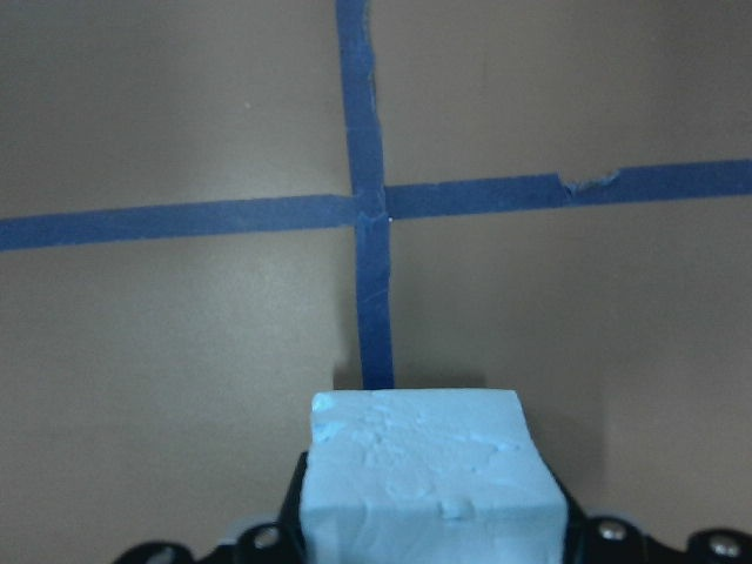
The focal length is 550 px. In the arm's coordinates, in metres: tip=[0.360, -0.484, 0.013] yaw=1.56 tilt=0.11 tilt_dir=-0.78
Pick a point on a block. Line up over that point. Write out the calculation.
Block: at (424, 476)
Where the gripper would land: (419, 447)
Error right in the picture ~ 0.002 m
Error up in the picture ~ 0.019 m (measured parallel to the ground, though from here the point appears below the landing spot)
Picture right, in the arm's axes = (cos(yaw), sin(yaw)) = (cos(1.56), sin(1.56)) = (0.011, 1.000)
Picture up, in the arm's axes = (-sin(yaw), cos(yaw)) = (-1.000, 0.011)
Move = error right * picture right + error up * picture up = 0.002 * (0.011, 1.000) + 0.019 * (-1.000, 0.011) = (-0.019, 0.002) m
Target = tip + move = (0.360, -0.484) + (-0.019, 0.002) = (0.341, -0.482) m
Distance to move = sqrt((-0.019)**2 + 0.002**2) = 0.019 m
Lined up already (within 0.02 m)? 0.019 < 0.02, so yes
